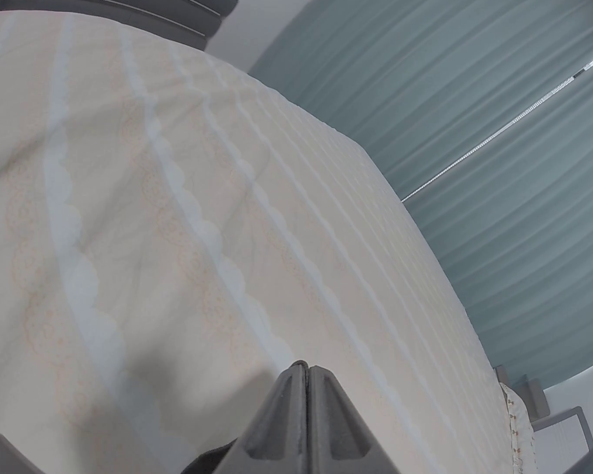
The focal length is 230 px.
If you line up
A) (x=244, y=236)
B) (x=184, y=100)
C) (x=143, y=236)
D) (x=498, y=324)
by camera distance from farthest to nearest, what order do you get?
1. (x=498, y=324)
2. (x=184, y=100)
3. (x=244, y=236)
4. (x=143, y=236)

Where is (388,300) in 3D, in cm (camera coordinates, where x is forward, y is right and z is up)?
(28.4, 12.4, -8.5)

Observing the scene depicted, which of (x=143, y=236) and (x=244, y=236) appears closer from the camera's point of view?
(x=143, y=236)

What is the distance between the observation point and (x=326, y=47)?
136.9 centimetres

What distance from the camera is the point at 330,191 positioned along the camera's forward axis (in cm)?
34.7

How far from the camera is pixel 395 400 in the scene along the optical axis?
0.174 m

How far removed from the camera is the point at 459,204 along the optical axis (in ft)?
3.612

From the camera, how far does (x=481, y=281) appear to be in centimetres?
107.2

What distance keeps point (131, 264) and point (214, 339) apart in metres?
0.056

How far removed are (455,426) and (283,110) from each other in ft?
2.168

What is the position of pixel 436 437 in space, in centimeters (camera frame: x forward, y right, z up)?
(18.4, 17.2, -24.3)

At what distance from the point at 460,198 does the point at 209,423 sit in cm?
143.2

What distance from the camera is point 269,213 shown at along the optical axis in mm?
203

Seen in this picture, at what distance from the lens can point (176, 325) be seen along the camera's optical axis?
9.7 cm

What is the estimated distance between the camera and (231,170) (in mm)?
198

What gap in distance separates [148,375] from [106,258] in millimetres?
57

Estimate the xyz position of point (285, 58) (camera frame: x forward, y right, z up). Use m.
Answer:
(1.573, -0.102, 1.448)

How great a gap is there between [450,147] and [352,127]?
2.024 feet

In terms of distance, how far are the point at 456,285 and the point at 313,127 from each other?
1.237 m

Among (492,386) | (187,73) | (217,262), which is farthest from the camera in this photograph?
(492,386)

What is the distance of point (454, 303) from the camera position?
719mm

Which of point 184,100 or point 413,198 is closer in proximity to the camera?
point 184,100

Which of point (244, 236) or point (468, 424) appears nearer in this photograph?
point (244, 236)
